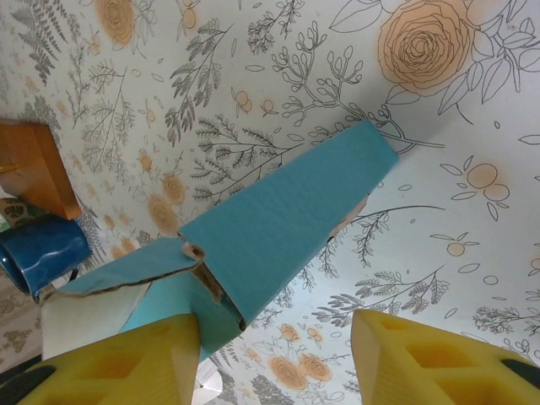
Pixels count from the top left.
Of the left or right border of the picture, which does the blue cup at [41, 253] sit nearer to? left
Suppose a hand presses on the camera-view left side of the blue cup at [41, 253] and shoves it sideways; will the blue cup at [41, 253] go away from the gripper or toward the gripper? toward the gripper
